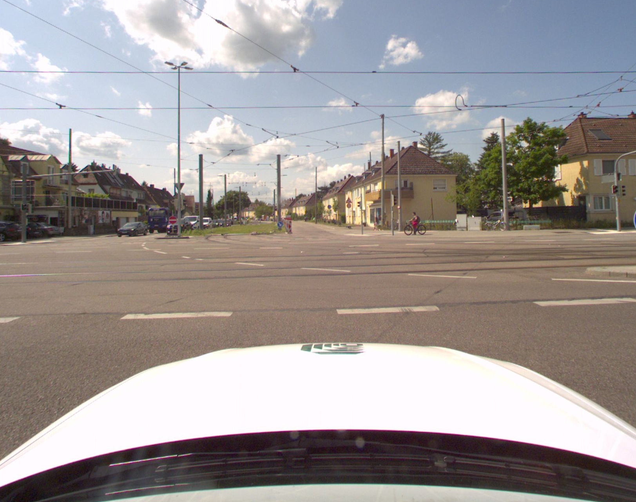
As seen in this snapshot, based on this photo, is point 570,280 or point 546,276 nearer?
point 570,280

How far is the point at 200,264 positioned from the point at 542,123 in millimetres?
29296

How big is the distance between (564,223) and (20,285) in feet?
108

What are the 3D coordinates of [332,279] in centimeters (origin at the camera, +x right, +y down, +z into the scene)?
(34, 59, 860)

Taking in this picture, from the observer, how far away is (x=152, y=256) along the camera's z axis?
1452 centimetres

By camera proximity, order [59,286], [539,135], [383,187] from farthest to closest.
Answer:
[383,187] > [539,135] > [59,286]

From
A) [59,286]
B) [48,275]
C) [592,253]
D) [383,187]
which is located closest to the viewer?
[59,286]

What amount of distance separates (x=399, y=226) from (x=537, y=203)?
11979mm

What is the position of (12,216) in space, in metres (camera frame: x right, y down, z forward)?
(-30.90, -3.63, 39.12)

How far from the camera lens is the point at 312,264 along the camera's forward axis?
36.7 ft

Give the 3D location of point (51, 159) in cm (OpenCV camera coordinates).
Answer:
(-3165, -1082, 4497)

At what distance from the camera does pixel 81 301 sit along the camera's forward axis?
6.78 m

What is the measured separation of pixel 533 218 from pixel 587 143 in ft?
24.7

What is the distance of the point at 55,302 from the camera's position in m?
6.77

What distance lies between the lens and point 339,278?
28.6ft

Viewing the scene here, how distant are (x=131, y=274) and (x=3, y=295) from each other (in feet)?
9.13

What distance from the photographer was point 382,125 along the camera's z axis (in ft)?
127

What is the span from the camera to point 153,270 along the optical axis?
35.6 feet

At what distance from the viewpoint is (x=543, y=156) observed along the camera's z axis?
2828cm

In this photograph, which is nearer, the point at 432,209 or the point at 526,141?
the point at 526,141

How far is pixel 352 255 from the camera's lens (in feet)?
43.7

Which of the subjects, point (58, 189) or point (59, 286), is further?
point (58, 189)

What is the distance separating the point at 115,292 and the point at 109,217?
48508mm
